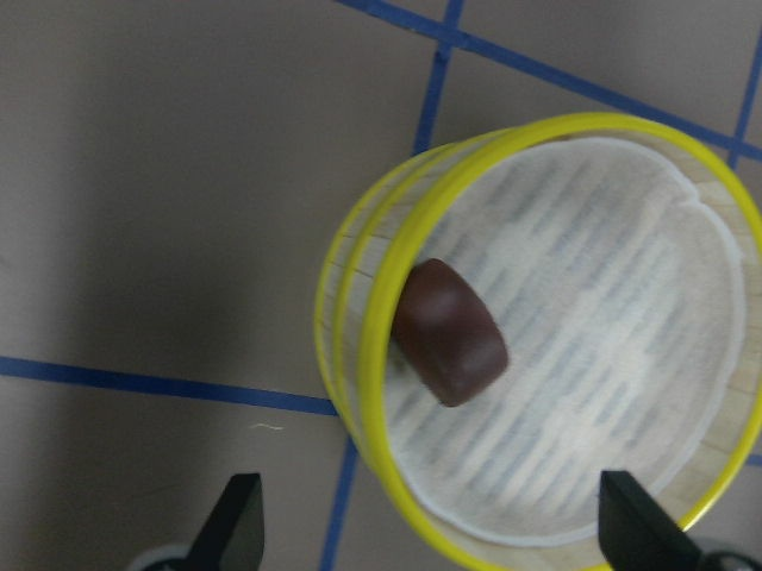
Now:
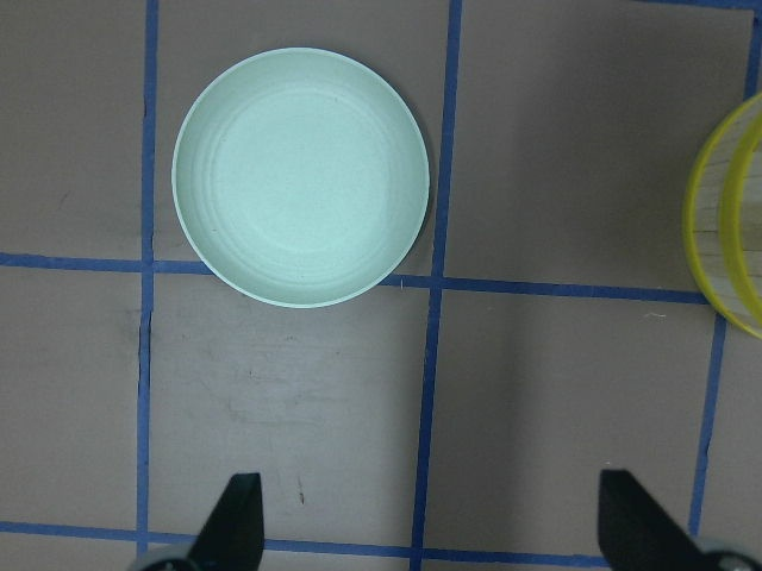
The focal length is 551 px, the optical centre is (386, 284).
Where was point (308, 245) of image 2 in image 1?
out of view
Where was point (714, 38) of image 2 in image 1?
[492, 101]
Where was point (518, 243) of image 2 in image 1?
[244, 335]
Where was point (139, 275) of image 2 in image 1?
out of view
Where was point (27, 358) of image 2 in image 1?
out of view
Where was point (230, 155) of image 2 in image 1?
out of view
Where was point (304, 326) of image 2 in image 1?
out of view
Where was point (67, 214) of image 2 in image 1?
out of view
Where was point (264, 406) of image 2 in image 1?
out of view
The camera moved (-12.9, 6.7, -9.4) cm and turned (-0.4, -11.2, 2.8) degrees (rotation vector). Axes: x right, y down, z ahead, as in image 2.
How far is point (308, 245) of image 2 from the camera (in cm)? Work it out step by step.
Same point in image 1: out of view, so can't triangulate
Estimated depth ≈ 45.6 cm
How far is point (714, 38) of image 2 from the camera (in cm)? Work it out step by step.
Same point in image 1: (492, 101)
Lens distortion: small
Without the rotation = (492, 101) rotated by (0.4, 11.2, -2.8) degrees = (600, 78)
Shift in x = 600 - 714 = -114 px
Pixels from centre = 600 - 386 = 214 px
Depth = (focal length · move right - pixels from centre · move ahead) / shift = (551 · (-12.9) - 214 · (-9.4)) / (-114) = (-7107.9 - (-2011.6)) / (-114) = -5096.3 / (-114) = 44.7 cm
